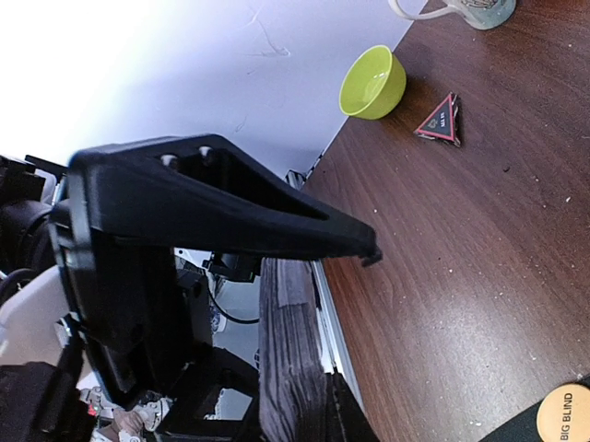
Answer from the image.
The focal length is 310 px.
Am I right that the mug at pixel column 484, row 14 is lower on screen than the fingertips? no
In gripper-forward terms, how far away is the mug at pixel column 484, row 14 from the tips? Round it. about 26 centimeters
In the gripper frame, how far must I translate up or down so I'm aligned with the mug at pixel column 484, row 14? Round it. up: 19 centimeters
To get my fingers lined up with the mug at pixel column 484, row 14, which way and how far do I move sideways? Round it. right: 20 centimeters
